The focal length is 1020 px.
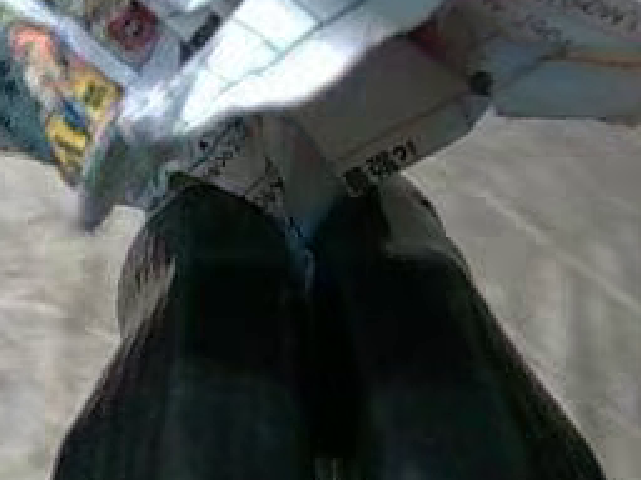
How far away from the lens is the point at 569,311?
2.278ft

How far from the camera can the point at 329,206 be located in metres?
0.090

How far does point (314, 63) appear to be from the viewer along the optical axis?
0.233ft

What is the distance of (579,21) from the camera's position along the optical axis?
78mm

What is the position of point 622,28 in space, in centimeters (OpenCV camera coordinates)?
(2.2, -1.6, 7.7)

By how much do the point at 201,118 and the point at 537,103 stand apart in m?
0.029

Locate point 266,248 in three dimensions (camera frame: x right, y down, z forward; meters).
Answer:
(-0.004, 0.001, 0.080)

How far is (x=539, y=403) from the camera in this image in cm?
7.2

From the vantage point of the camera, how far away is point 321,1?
0.240ft

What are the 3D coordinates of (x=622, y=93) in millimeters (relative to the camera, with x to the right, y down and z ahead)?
(24, -12, 84)

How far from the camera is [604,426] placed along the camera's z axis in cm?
62.5

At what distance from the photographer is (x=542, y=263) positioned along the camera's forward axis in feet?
2.388

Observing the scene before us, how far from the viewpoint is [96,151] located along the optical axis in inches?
3.53
